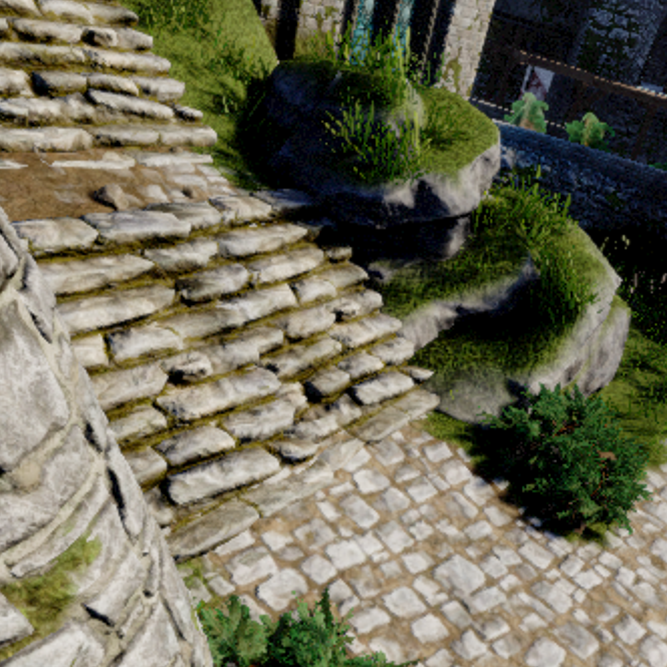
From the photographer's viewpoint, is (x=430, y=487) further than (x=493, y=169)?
No

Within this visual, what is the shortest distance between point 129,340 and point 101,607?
3.67 meters

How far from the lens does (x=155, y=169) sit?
8186 millimetres

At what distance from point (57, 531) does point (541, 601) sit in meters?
4.85

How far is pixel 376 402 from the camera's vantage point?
7.37 metres

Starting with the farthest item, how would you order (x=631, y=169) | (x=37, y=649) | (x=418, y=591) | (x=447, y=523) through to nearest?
(x=631, y=169) > (x=447, y=523) > (x=418, y=591) > (x=37, y=649)

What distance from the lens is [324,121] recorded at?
9244 millimetres

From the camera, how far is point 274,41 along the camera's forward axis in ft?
40.3

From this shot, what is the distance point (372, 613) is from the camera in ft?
17.0

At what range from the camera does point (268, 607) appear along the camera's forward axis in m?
5.03

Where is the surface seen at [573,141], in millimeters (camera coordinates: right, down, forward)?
(7314, -5630, 19757)

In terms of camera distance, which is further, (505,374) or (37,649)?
(505,374)

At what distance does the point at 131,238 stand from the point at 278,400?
2059 millimetres

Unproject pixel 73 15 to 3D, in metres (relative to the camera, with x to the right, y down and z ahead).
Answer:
(-3.03, -3.70, 8.96)

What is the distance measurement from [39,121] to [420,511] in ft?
19.0

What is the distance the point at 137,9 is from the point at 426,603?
8.89m

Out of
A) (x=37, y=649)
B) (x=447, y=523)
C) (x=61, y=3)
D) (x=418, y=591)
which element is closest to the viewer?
(x=37, y=649)

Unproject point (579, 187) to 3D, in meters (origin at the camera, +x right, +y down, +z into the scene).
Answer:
(7.18, -4.09, 18.71)

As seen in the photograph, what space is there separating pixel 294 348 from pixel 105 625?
15.4 ft

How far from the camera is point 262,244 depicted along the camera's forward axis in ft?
25.4

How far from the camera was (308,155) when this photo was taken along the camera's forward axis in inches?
358

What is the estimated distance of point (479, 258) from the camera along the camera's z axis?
901cm

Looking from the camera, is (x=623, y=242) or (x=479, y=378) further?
(x=623, y=242)
